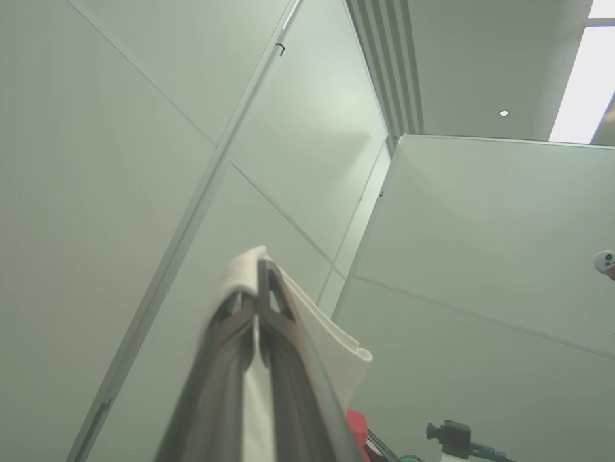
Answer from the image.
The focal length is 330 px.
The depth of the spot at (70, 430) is 0.511 m.
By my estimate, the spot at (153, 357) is 0.638 m from the camera.
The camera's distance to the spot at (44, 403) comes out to 0.470 m.
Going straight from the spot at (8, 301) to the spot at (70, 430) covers 0.271 m.
